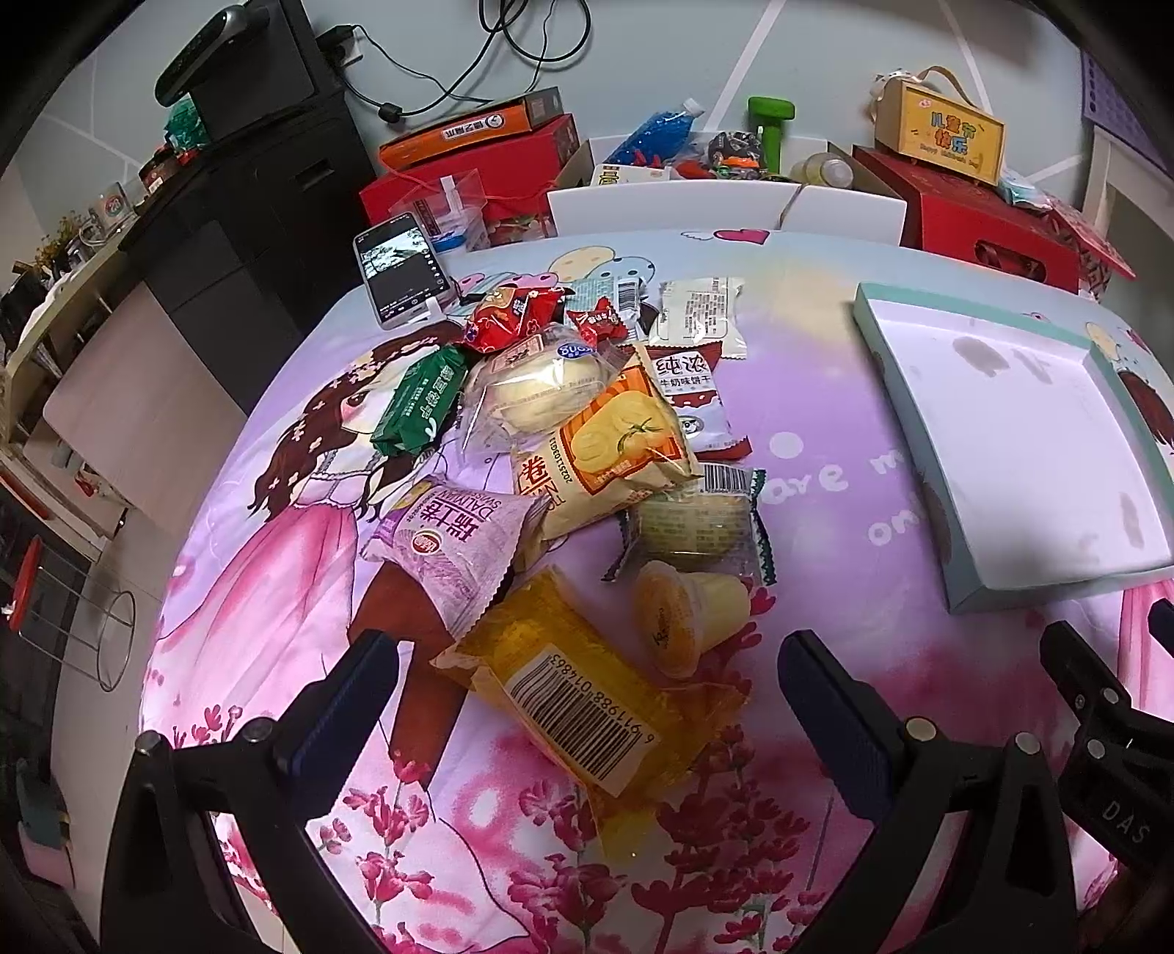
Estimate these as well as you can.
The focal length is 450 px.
far object the jelly cup vs the green packet @ (422, 400): The green packet
the orange-yellow packet @ (616, 456) depth: 17.4 centimeters
the purple packet @ (459, 543) or the bun nearer camera: The purple packet
the barcode/the phone farther from lens: The phone
